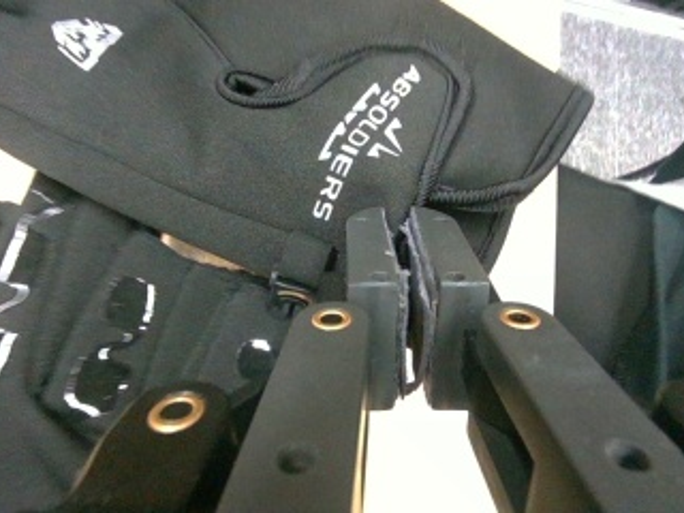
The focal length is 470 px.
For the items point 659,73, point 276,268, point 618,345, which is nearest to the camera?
point 276,268

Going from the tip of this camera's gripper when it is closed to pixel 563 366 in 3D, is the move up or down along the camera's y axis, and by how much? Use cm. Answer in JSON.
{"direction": "down", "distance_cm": 1.9}

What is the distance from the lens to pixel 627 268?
194 mm

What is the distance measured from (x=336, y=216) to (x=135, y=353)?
55 mm

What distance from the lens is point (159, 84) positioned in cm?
12.2

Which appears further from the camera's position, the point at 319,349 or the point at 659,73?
the point at 659,73

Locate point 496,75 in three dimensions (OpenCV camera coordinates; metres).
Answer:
(0.043, -0.050, 0.126)

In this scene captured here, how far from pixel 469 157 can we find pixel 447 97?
0.017 metres

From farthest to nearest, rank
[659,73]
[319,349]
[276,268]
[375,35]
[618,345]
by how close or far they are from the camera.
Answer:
1. [659,73]
2. [618,345]
3. [375,35]
4. [276,268]
5. [319,349]

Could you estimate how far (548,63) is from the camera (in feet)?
0.483

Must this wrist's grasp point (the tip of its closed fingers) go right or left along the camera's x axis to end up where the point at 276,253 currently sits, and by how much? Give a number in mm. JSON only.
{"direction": "left", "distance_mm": 25}

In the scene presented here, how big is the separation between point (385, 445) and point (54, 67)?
127mm

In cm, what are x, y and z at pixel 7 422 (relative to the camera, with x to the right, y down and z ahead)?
(-7.0, 3.5, 10.0)

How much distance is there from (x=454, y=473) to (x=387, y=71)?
0.339 feet

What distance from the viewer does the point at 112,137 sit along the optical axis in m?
0.116

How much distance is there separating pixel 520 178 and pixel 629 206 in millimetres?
135

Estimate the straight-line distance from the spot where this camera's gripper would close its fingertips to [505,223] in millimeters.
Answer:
37

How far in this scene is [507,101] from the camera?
12.5cm

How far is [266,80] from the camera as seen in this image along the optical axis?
127mm

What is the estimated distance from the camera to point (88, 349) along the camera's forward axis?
0.348ft

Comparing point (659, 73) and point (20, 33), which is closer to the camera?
point (20, 33)

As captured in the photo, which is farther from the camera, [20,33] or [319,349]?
[20,33]

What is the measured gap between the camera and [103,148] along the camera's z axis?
0.381 feet

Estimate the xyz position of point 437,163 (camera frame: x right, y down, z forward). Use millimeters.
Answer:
(24, -23, 113)

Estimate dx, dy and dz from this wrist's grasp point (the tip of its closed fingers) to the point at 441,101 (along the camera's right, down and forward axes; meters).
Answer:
(0.015, -0.035, 0.011)

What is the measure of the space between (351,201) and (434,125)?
31 mm

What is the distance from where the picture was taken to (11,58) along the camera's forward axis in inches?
4.75
